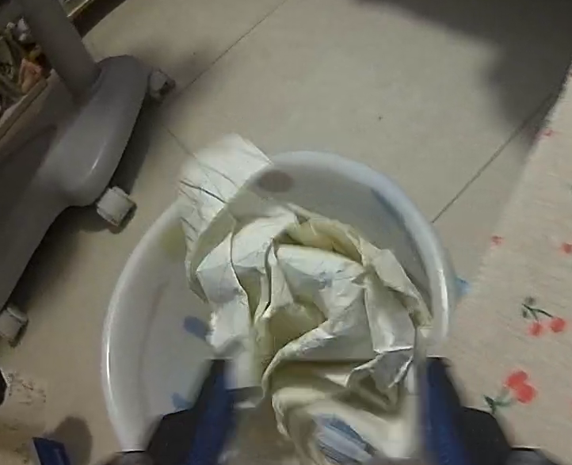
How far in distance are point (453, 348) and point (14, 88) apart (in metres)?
1.572

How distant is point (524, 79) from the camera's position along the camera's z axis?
572 millimetres

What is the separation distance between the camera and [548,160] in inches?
7.15

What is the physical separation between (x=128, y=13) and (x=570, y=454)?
1.506 metres

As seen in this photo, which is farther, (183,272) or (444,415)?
(183,272)

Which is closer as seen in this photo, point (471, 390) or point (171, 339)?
point (471, 390)

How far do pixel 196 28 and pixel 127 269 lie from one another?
917mm

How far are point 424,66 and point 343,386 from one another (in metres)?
0.612

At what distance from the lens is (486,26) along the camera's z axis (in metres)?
0.646

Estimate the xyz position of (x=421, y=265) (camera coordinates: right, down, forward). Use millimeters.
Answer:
(58, 14, 204)

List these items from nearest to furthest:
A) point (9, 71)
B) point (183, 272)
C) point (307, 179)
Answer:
1. point (307, 179)
2. point (183, 272)
3. point (9, 71)

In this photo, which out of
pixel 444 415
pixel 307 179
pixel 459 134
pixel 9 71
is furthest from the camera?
pixel 9 71

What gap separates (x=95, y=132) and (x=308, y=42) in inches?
15.93

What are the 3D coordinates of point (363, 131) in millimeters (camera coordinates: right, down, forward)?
(105, -139, 655)

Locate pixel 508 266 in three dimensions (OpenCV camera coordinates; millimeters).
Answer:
(84, 13, 171)

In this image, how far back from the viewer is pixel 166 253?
27.9cm

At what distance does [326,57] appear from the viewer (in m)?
0.767

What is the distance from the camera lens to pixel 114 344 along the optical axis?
25.2cm

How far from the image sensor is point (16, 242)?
799 mm

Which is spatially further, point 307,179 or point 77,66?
point 77,66

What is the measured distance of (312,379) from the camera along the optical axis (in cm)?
15.5

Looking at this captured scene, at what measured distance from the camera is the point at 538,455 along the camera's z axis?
0.242 ft

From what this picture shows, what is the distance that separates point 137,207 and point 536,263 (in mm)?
732
